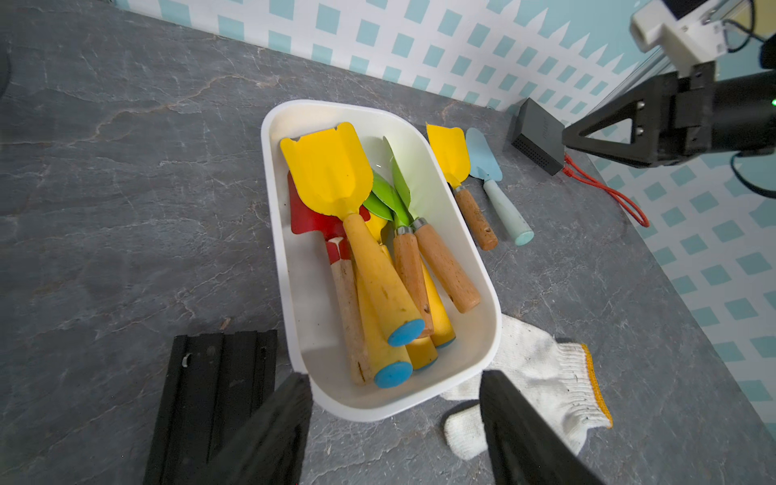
What would a ruler say the white storage box is, lengthwise in inches? Reply in plain English. Answer: It's 9.7 inches long.
what is distance of the red shovel to the camera
In inches, please. Reply in plain English. Answer: Depth: 9.1 inches.
When you look at this picture and think about how far things are from the camera, which would you say is nearer, the white storage box or the white glove? Reply in plain English. Answer: The white storage box is in front.
How far is it from the red shovel at pixel (308, 221) over to the white storage box at pixel (311, 310) in inches? Reply in plain English. Answer: Just about 2.8 inches.
